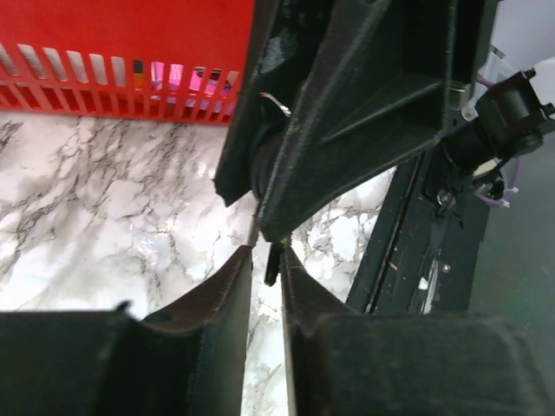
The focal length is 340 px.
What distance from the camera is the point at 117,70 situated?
0.276m

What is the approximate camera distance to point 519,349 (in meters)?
0.032

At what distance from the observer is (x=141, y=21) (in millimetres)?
226

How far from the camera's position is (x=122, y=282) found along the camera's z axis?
308 mm

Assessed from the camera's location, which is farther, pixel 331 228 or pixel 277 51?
pixel 331 228

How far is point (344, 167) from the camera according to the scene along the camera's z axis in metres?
0.123

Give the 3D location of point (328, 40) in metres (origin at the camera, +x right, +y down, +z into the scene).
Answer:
(0.014, -0.050, 0.098)

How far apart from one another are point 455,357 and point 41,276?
341 mm

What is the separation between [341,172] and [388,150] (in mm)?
21

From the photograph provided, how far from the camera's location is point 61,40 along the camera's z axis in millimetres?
235

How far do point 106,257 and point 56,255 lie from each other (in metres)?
0.040

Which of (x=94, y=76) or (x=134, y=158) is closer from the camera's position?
(x=94, y=76)

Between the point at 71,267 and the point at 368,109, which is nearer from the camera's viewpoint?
the point at 368,109

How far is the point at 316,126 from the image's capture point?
0.341 feet

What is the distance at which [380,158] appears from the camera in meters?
0.127

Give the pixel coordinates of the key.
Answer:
(271, 265)

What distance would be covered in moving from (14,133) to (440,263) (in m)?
0.495

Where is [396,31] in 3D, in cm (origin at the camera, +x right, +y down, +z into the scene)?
(3.8, -5.8, 10.9)
